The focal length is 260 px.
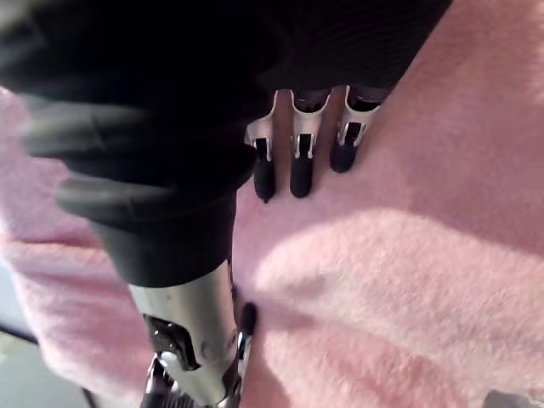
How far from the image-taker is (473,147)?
0.451 ft

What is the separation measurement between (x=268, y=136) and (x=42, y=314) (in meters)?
0.201

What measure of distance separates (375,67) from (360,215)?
0.108 m

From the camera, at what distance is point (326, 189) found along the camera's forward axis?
169 millimetres

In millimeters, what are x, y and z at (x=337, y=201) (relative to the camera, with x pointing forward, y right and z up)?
(169, 48, 8)

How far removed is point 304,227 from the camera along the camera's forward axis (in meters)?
0.180

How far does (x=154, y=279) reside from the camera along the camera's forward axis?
61mm

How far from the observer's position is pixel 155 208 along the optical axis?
0.050 m

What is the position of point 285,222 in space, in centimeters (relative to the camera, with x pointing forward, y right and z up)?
(18.4, 1.4, -0.6)

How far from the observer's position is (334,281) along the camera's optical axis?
0.587 feet

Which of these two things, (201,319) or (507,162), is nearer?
(201,319)

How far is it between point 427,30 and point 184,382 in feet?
0.403

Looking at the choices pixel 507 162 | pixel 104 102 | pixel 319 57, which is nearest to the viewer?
pixel 104 102

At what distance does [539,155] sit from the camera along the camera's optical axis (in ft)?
0.432

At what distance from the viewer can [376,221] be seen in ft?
0.539

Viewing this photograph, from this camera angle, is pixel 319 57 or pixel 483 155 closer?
pixel 319 57

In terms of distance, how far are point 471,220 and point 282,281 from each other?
12.5cm

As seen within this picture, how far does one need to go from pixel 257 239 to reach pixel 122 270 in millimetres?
136

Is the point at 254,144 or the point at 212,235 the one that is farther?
the point at 254,144

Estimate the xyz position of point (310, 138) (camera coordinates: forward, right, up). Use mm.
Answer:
(139, 25, 41)

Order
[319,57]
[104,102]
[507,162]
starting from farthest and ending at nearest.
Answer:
[507,162] > [319,57] > [104,102]

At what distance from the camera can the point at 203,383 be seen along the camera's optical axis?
84 mm

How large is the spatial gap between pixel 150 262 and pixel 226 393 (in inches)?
2.49
